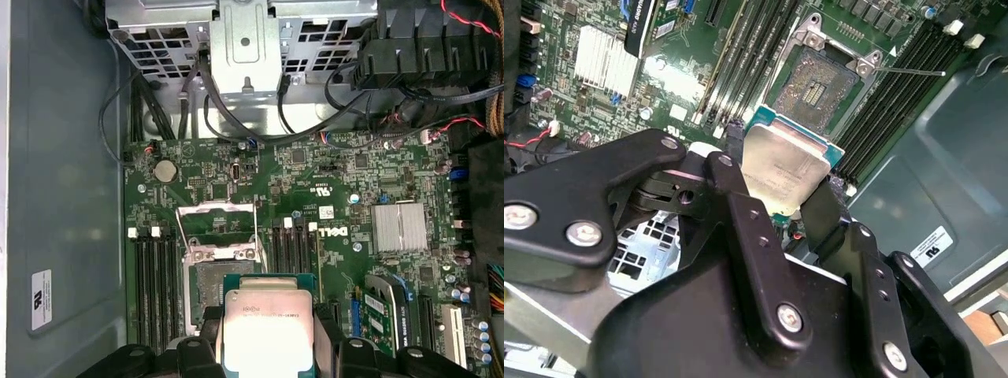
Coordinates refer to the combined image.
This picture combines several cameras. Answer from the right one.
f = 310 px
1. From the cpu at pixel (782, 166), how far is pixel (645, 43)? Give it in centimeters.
Approximately 11.0 cm.
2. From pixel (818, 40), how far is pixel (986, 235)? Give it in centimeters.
Approximately 16.9 cm.
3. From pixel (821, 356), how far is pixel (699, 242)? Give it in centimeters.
Approximately 4.7 cm.
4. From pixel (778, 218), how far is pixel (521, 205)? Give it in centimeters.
Approximately 12.2 cm.
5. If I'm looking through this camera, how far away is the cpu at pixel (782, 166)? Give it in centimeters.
Approximately 14.5 cm.
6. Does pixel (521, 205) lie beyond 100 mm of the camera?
No.
